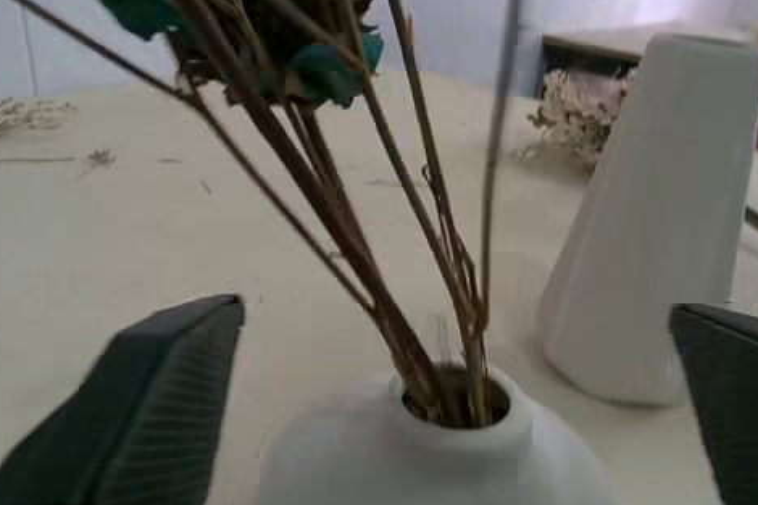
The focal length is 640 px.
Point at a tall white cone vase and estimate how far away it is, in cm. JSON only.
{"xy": [657, 229], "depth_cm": 23.5}
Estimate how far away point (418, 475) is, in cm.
10.4
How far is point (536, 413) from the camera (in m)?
0.113
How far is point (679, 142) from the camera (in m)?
0.225
